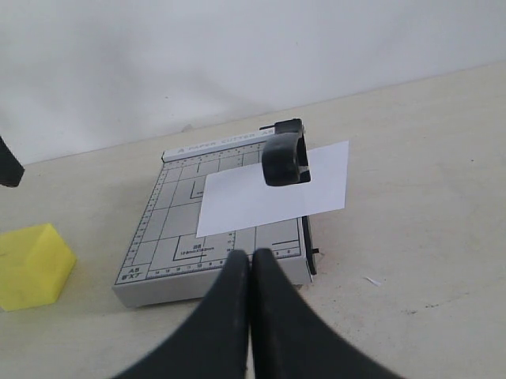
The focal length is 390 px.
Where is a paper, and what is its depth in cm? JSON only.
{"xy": [238, 201], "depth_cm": 40.9}
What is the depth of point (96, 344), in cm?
35.9
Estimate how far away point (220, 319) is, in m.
0.08
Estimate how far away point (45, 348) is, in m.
0.37
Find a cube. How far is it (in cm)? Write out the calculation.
Location: (37, 260)
Endpoints: (37, 225), (37, 305)
Size in pixels = 305 - 225 = 80 px
Real size ≈ 8.5 cm
Depth = focal length * real size / size in pixels = 390 * 8.5 / 80 = 41.4 cm
